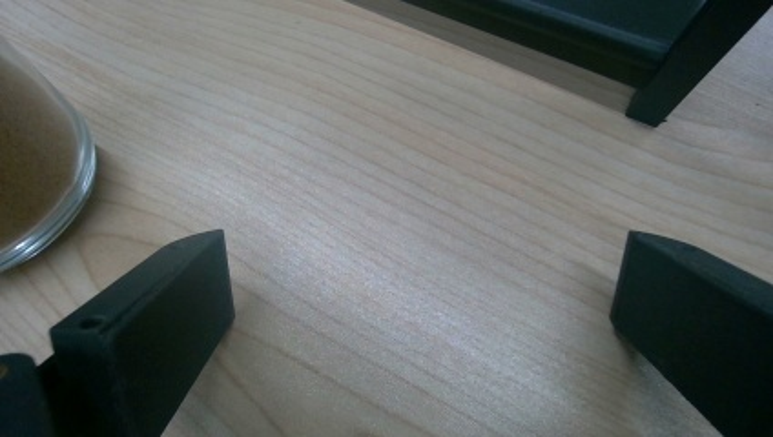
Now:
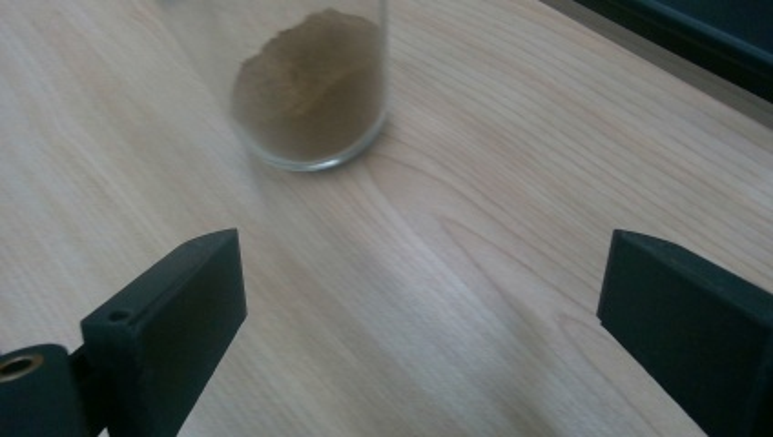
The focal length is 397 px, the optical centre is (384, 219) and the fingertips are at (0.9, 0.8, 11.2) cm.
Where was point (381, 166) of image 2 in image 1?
[102, 249]
